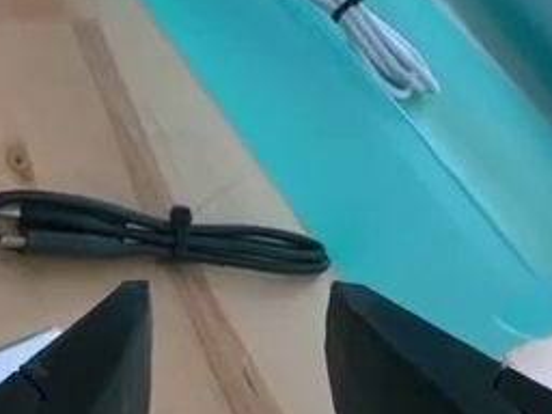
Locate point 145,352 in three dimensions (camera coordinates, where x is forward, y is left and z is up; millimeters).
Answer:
(87, 17, -18)

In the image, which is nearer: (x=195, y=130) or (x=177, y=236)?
(x=177, y=236)

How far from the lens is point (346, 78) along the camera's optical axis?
22.6 centimetres

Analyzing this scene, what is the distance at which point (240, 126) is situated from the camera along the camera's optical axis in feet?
0.88

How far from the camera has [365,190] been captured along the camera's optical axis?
234 mm

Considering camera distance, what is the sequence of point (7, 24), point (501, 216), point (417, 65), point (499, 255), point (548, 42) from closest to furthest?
point (499, 255)
point (7, 24)
point (501, 216)
point (417, 65)
point (548, 42)

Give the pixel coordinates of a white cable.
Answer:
[346, 5]

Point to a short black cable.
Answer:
[149, 231]

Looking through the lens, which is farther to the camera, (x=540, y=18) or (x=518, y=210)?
(x=540, y=18)

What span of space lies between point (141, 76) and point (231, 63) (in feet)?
0.12

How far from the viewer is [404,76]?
0.32m

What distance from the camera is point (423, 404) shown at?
0.08 metres

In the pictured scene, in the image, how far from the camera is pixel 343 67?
0.23 m

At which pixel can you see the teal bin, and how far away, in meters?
(471, 98), 0.345 meters

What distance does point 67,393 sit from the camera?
6.7 cm

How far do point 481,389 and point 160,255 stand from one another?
0.510ft

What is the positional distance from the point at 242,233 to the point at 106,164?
0.171ft

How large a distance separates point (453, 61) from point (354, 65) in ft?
0.51

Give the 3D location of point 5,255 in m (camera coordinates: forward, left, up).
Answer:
(0.200, 0.080, -0.014)

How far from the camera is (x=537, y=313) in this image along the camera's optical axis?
0.20m
